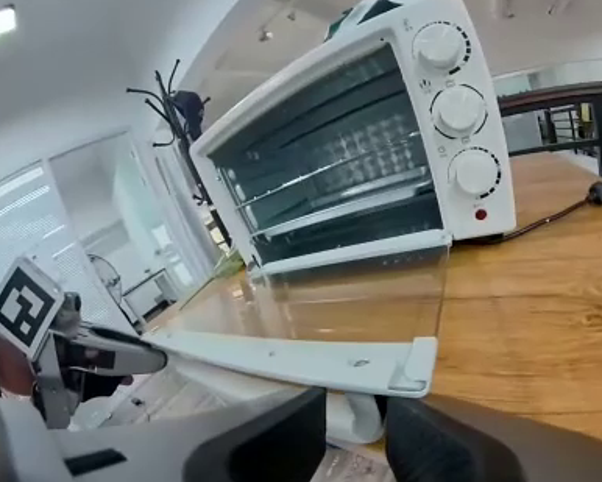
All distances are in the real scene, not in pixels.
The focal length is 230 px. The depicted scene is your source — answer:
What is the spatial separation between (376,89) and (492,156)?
0.499ft

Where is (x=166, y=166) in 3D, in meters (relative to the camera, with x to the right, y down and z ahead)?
(-0.655, -0.366, 1.118)

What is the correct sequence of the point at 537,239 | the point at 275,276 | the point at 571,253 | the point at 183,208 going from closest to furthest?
the point at 571,253, the point at 537,239, the point at 275,276, the point at 183,208

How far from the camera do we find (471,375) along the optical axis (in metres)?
0.103

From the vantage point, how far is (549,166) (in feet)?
1.257

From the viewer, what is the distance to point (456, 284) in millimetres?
190

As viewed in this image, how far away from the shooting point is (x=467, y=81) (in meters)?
0.162

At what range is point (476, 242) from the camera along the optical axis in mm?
241

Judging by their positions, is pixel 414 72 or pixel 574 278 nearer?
pixel 574 278

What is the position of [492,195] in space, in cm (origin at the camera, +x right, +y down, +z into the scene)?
(18.6, -5.3, 18.7)

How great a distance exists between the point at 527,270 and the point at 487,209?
76 mm

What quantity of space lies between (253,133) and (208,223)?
0.957 m

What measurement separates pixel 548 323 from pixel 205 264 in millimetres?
1309

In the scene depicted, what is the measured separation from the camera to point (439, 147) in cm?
20.5

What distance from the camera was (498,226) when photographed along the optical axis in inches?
7.66

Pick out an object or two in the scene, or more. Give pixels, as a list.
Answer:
- post (354, 418)

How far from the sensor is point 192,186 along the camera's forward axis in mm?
1159

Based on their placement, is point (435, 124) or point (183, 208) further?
point (183, 208)
